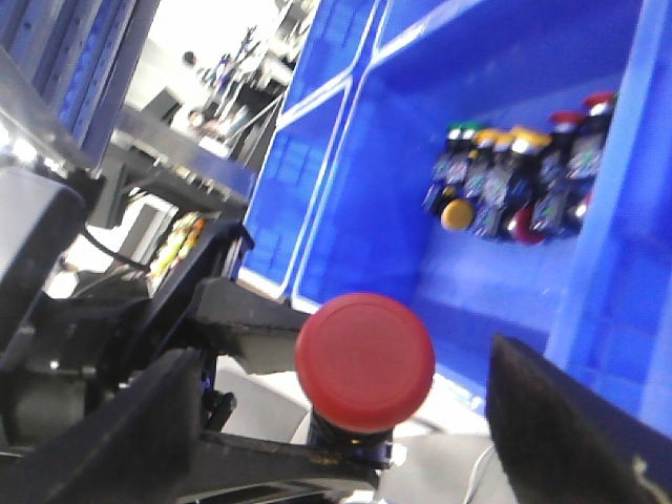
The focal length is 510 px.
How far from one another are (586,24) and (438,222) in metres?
0.303

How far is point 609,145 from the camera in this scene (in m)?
0.279

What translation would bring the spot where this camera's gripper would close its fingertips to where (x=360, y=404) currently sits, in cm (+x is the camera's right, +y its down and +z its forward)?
(0.4, 0.8, 0.8)

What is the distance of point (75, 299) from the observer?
189mm

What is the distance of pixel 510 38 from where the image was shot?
1.607ft

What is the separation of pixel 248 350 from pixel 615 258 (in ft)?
0.610

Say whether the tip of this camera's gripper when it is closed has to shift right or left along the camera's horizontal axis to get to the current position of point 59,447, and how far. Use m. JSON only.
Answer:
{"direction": "left", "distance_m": 0.042}

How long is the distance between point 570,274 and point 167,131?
0.913 meters

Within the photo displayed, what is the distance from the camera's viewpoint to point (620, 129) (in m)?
0.276

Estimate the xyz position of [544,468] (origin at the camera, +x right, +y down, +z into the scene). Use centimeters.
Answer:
(3.6, 4.0, 9.0)

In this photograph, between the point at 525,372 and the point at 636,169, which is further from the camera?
the point at 636,169

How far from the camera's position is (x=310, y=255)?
63.7 cm

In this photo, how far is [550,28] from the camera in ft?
1.504

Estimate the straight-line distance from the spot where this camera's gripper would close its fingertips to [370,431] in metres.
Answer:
0.019

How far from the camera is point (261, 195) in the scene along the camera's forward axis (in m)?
1.042

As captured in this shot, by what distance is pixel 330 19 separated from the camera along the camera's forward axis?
1078 mm

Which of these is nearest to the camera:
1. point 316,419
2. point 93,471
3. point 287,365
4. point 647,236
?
point 93,471

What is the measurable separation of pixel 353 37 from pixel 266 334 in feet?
3.353

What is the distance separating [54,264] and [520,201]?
428 mm

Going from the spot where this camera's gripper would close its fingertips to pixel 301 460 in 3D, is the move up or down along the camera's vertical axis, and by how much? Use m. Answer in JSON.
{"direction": "down", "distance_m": 0.038}

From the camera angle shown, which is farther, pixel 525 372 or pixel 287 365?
pixel 287 365

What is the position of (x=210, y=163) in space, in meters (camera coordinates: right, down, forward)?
(-0.267, -0.160, 1.062)

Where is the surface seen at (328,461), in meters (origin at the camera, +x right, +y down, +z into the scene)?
(-0.004, 0.070, 0.164)

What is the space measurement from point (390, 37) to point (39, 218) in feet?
1.927

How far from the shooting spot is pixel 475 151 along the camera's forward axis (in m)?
0.580

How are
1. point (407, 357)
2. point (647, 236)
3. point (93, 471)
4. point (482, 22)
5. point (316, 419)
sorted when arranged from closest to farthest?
point (93, 471) < point (407, 357) < point (316, 419) < point (647, 236) < point (482, 22)
